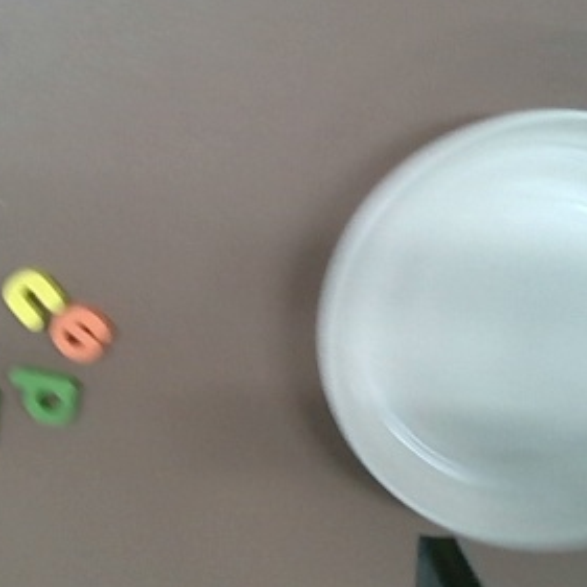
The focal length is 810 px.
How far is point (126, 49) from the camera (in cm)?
36.9
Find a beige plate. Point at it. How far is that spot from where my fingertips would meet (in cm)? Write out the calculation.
Where the fingertips would meet: pixel (188, 554), depth ≈ 16.4 cm
Beige plate: pixel (554, 322), depth ≈ 37.4 cm
Forward = object depth - fingertip depth = 37.4 - 16.4 = 21.0 cm
Right of the fingertips ≈ 15.6 cm
Down from the fingertips ≈ -3.1 cm
Total distance = sqrt(forward^2 + right^2 + down^2) = sqrt(21.0^2 + 15.6^2 + (-3.1)^2) = 26.3 cm
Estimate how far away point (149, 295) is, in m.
0.389
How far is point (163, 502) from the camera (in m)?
0.407
